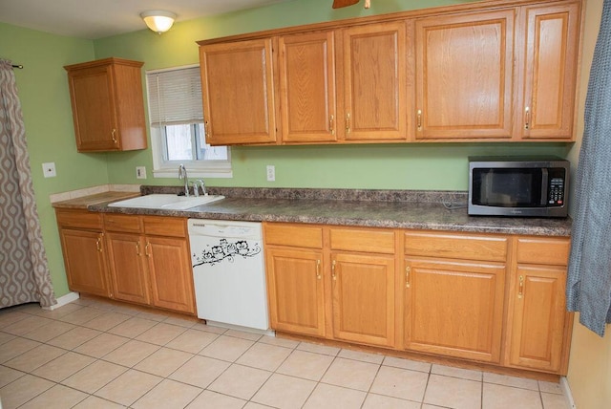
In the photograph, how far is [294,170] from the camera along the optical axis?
3174mm

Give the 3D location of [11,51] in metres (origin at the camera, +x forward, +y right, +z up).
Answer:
(3.26, -2.38, 1.24)

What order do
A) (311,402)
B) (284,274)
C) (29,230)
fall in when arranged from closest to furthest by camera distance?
(311,402) → (284,274) → (29,230)

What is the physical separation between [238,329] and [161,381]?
2.27ft

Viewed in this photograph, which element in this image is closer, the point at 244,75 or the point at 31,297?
the point at 244,75

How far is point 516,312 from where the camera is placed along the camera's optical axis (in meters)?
2.17

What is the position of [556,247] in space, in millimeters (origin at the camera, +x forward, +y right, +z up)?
(2051, 1280, -222)

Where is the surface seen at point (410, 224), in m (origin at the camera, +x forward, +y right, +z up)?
(2.28, 0.60, -0.11)

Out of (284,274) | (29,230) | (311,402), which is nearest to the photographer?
(311,402)

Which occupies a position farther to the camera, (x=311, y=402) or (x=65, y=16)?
(x=65, y=16)

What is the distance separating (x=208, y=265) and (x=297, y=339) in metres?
0.82

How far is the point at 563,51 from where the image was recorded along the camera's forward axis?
2.10 m

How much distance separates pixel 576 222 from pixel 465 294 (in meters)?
0.75

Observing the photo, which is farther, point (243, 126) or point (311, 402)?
point (243, 126)

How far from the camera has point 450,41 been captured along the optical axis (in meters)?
2.30

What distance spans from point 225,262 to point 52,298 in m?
1.85

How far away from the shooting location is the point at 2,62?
3.14 meters

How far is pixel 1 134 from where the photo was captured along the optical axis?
3.22m

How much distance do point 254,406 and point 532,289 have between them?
63.1 inches

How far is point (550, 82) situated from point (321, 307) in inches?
72.7

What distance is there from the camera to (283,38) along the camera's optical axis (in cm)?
269

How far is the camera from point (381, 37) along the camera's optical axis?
2434mm

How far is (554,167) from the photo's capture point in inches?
84.0
